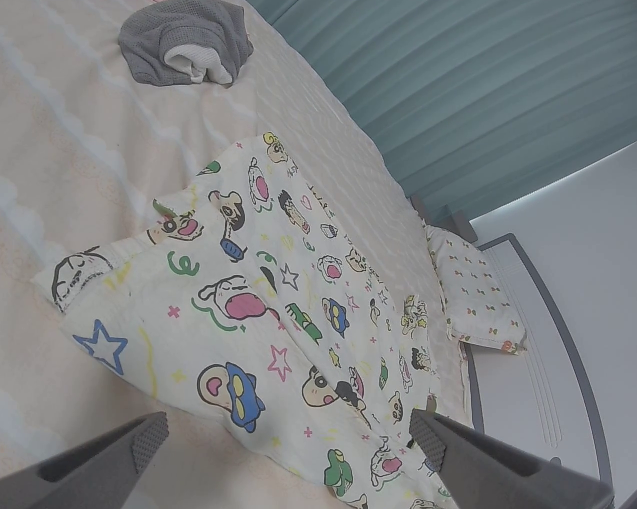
[request] Depth to the spot at [451, 142], please.
A) 4.029 m B) 2.404 m C) 1.434 m D) 0.856 m
[reply] C
[request] Report the depth value at the spot at [498, 413].
A) 0.778 m B) 0.417 m C) 1.452 m
[reply] A
[request] Between the spot at [448, 307] and the spot at [146, 213], which is at greater depth?
A) the spot at [146, 213] B) the spot at [448, 307]
[reply] B
[request] Which of the spot at [340, 72] and the spot at [285, 448] is at the greater distance from the camera?
A) the spot at [285, 448] B) the spot at [340, 72]
[reply] B
[request] What's the distance from my viewpoint to the spot at [365, 267]?
A) 0.410 m B) 1.005 m C) 0.641 m D) 1.573 m
[reply] A
